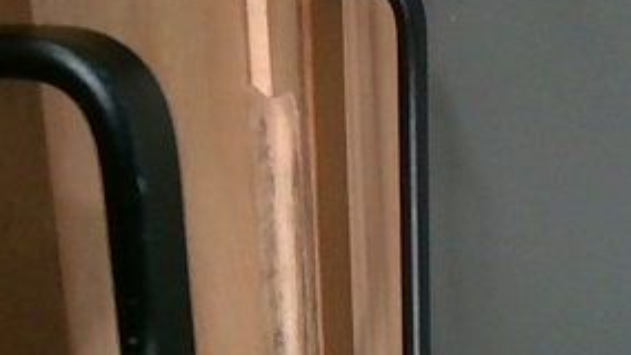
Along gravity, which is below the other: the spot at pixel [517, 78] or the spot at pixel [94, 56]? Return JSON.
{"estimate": "spot at pixel [517, 78]"}
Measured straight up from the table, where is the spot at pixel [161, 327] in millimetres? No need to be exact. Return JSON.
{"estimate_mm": 276}
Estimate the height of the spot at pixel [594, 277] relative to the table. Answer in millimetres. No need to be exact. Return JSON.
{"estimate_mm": 0}
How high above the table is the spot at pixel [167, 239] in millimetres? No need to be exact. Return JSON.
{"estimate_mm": 273}
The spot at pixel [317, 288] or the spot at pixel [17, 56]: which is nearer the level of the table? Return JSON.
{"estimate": "spot at pixel [317, 288]"}
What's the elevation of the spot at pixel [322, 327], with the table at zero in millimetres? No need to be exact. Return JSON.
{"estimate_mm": 141}
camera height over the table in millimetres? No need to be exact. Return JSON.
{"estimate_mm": 385}
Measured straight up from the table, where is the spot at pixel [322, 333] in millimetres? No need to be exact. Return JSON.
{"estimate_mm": 141}
